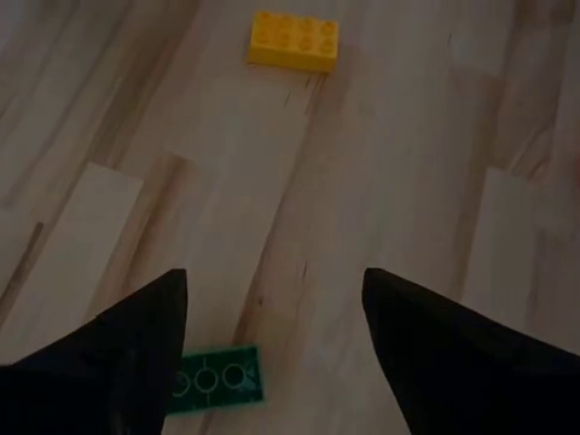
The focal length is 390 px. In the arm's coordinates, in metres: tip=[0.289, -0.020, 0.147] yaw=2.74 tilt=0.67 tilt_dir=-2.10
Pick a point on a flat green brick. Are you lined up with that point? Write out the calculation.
Flat green brick: at (214, 375)
Spot straight below the gripper: (236, 322)
Offset right in the image ~ -0.014 m
Offset up in the image ~ -0.031 m
Image right, in the arm's axes = (cos(yaw), sin(yaw)) = (cos(2.74), sin(2.74)) = (-0.920, 0.391)
Image up, in the arm's axes = (-sin(yaw), cos(yaw)) = (-0.391, -0.920)
Move = offset right * image right + offset up * image up = -0.014 * (-0.920, 0.391) + (-0.031) * (-0.391, -0.920) = (0.025, 0.023) m
Target = tip + move = (0.289, -0.020) + (0.025, 0.023) = (0.314, 0.003) m
Length of the move = sqrt(0.025**2 + 0.023**2) = 0.034 m
Lined up (within 0.02 m)? 0.034 >= 0.02, so no
